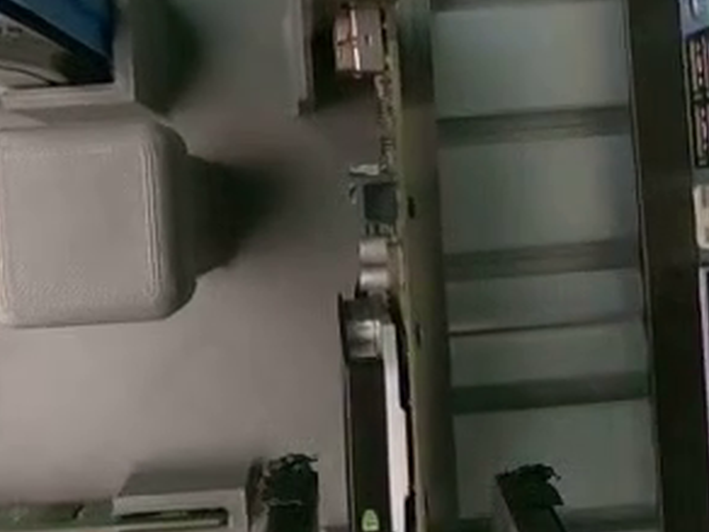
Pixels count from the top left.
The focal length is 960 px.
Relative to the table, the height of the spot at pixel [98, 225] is 14.0 centimetres.
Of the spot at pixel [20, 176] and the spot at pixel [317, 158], the spot at pixel [317, 158] is lower.
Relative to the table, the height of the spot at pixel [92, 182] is 14.0 centimetres.
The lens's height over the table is 27.5 centimetres.
